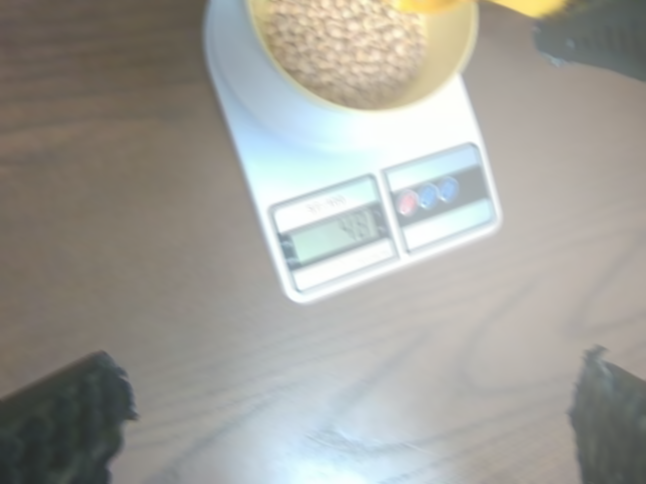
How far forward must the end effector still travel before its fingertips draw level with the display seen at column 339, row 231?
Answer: 18.8 cm
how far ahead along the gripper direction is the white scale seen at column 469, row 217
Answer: 21.1 cm
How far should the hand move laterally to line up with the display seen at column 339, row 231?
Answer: 0.9 cm to the left
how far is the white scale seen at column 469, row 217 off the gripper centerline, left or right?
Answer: 7.5 cm to the right
